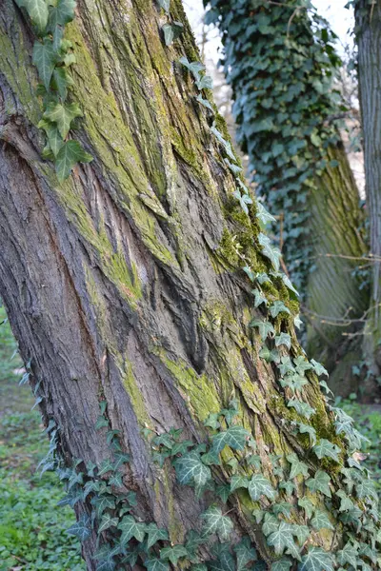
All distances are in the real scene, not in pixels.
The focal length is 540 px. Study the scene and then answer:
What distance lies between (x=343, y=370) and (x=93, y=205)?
4268mm

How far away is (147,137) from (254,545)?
4.94 ft

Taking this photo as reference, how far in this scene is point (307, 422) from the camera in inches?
84.3

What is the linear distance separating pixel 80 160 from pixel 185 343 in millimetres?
723

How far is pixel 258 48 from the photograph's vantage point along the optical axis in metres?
5.40

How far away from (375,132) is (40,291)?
389 cm

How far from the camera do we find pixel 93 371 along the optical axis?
6.41 feet

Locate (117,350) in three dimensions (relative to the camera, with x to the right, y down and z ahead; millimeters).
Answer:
(-254, 228, 1900)

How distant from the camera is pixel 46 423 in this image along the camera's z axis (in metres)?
2.26

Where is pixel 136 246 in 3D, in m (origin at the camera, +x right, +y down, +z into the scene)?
(-0.19, -0.14, 1.88)

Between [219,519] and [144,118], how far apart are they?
1411 millimetres

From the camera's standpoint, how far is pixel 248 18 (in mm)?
5312

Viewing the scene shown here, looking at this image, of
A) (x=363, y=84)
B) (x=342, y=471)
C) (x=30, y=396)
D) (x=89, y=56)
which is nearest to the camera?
(x=89, y=56)

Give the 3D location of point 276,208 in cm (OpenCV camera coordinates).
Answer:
(93, -83, 590)

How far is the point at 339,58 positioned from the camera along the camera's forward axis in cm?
564

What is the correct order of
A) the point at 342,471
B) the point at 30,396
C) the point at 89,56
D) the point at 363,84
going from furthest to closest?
1. the point at 30,396
2. the point at 363,84
3. the point at 342,471
4. the point at 89,56

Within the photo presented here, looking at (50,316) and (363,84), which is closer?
(50,316)

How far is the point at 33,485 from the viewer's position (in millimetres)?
4488

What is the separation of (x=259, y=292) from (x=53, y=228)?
0.78 m

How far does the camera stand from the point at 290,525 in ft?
6.43

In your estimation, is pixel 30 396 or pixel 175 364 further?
pixel 30 396

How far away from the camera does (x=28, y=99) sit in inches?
69.8

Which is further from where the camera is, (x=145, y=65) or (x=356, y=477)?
(x=356, y=477)
